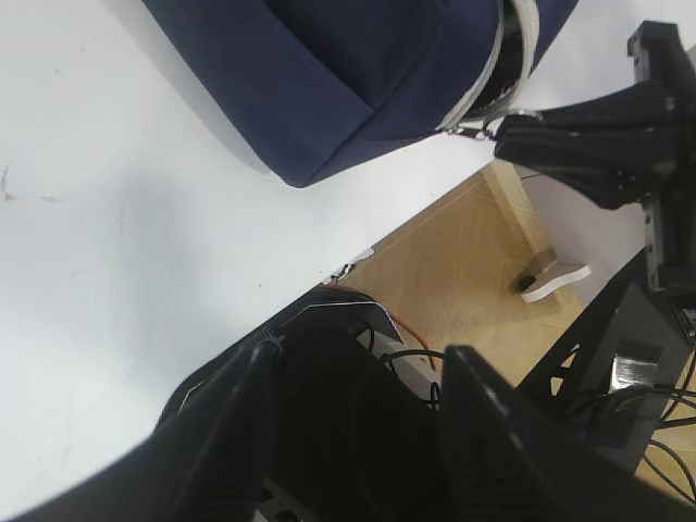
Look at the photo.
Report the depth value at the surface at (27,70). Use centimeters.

30.4 cm.

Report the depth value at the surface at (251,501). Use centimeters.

10.0 cm.

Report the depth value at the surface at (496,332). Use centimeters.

141.2 cm.

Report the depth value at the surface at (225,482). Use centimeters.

8.2 cm.

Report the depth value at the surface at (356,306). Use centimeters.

109.1 cm.

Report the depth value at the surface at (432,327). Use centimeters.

132.2 cm.

